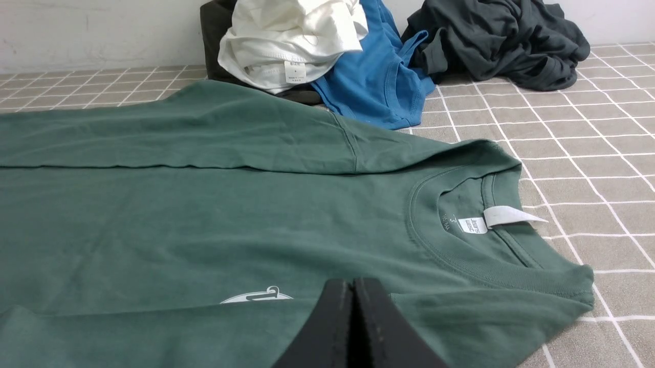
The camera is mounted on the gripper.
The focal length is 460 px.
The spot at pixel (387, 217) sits 388 mm from the camera.
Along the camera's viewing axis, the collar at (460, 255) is 342 mm out.
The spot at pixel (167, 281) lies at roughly 342 mm from the camera.
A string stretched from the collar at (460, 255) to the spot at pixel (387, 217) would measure 72 mm.
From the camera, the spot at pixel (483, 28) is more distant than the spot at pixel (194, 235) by 201 mm.
